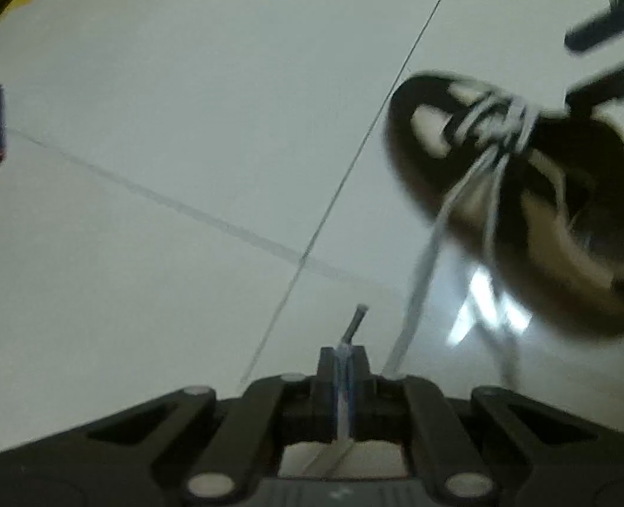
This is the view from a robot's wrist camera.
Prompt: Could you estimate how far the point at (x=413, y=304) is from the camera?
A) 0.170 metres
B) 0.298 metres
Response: B)

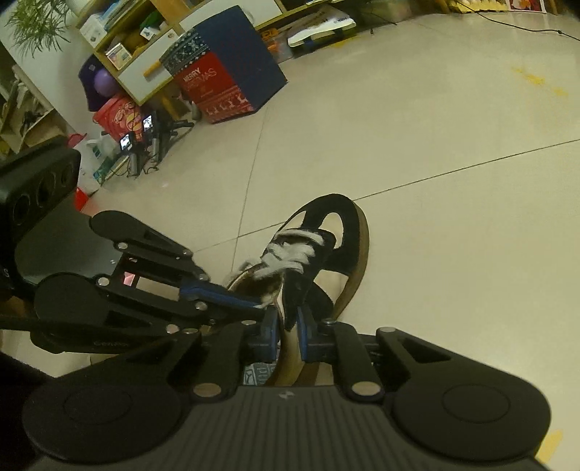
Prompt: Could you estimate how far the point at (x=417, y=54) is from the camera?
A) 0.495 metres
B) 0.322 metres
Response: A)

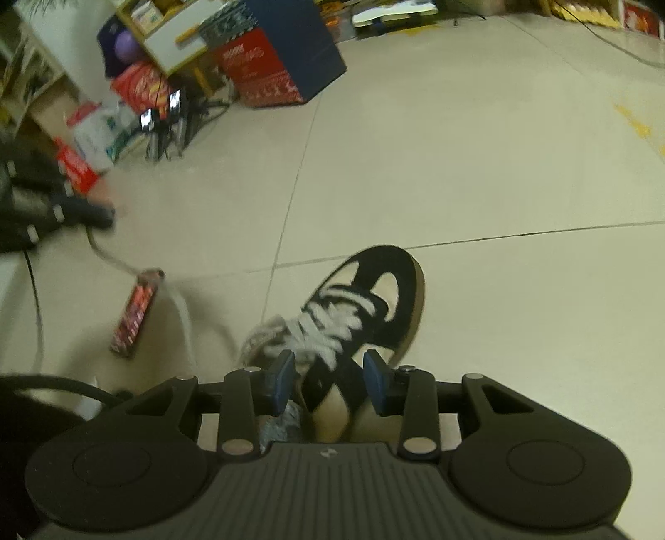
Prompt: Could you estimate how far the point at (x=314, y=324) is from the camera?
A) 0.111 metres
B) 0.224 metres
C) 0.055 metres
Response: B)

